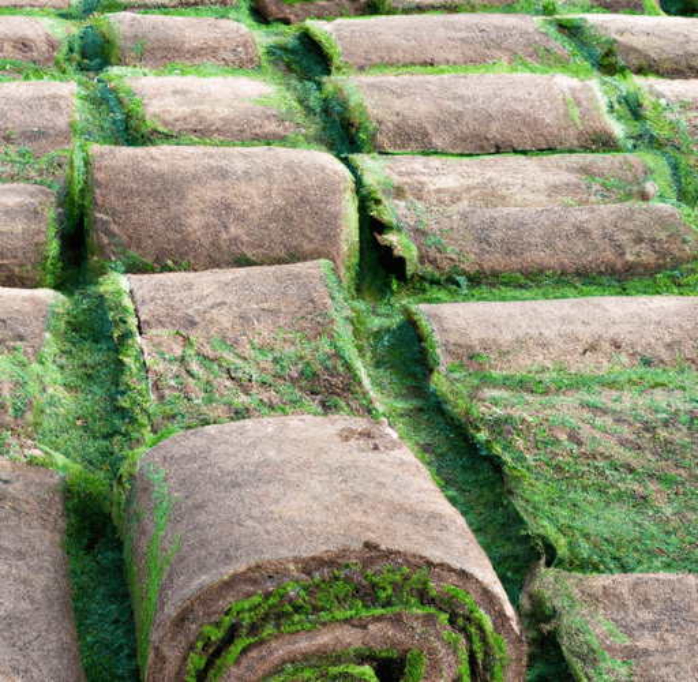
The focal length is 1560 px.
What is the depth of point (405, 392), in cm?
265.0
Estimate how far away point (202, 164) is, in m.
2.82
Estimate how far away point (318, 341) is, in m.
2.60
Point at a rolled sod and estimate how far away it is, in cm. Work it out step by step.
Position in the image: (524, 214)
Edge pixels: (371, 203), (693, 231)
Apparent size = √((693 − 371)² + (231 − 203)²) = 323 px
True size ≈ 60.8 cm
Distance = focal length × true size ÷ apparent size = 1560 × 60.8 ÷ 323 = 293.6 cm
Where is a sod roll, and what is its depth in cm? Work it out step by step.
Position in the image: (475, 112)
Edge pixels: (327, 87), (605, 117)
Apparent size = √((605 − 327)² + (117 − 87)²) = 280 px
True size ≈ 56.3 cm
Distance = focal length × true size ÷ apparent size = 1560 × 56.3 ÷ 280 = 313.7 cm
